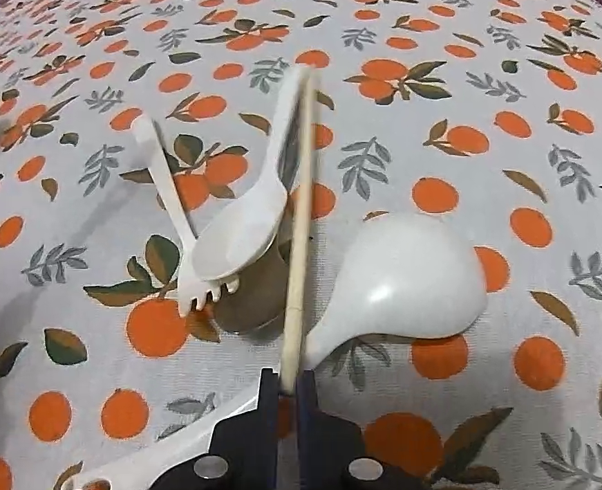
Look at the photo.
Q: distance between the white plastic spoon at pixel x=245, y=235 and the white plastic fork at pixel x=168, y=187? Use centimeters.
5.4 centimeters
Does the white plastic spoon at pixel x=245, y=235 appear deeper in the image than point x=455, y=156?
no
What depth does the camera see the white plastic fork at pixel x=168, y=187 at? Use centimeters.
18.8 centimeters
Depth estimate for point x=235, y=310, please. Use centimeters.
14.5 centimeters
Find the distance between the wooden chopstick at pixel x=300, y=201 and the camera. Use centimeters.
17.3 centimeters
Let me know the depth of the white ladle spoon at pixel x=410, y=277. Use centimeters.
13.5 centimeters
